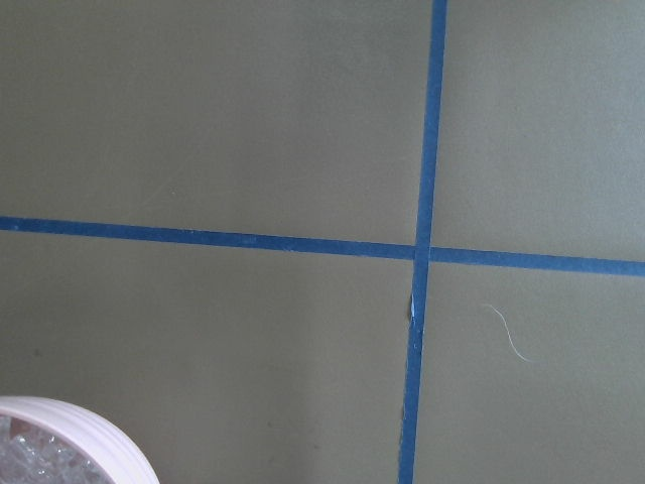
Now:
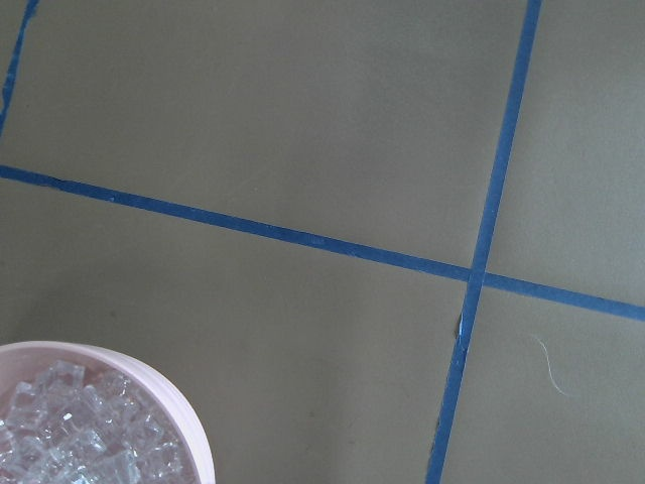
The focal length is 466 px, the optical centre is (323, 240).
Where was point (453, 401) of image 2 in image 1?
[415, 387]
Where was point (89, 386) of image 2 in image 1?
[17, 437]
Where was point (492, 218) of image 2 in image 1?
[430, 188]
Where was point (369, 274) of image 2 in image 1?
[309, 267]
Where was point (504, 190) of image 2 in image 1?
[438, 157]
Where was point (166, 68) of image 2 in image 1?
[54, 73]
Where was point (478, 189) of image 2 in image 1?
[411, 159]
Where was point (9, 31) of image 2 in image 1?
out of view
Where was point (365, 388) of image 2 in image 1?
[322, 388]
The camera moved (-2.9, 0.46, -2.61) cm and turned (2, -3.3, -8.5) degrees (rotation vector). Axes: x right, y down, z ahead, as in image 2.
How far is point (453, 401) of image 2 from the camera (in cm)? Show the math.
Same point in image 1: (415, 387)
Lens distortion: small
Corrected for the turn = (415, 387) rotated by (-2, 3.3, 8.5) degrees = (420, 421)
Parallax in x = 420 - 453 = -33 px
Pixels from centre = 420 - 323 = 97 px
Depth = (focal length × move right - pixels from centre × move ahead) / parallax = (466 × (-2.9) - 97 × (-2.61)) / (-33) = (-1351.4 - (-253.17)) / (-33) = -1098.23 / (-33) = 33.3 cm
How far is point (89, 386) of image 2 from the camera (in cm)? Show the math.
Same point in image 1: (17, 437)
Lens distortion: small
Corrected for the turn = (17, 437) rotated by (-2, 3.3, 8.5) degrees = (24, 404)
Parallax in x = 24 - 89 = -65 px
Pixels from centre = 24 - 323 = -299 px
Depth = (focal length × move right - pixels from centre × move ahead) / parallax = (466 × (-2.9) - (-299) × (-2.61)) / (-65) = (-1351.4 - 780.39) / (-65) = -2131.79 / (-65) = 32.8 cm
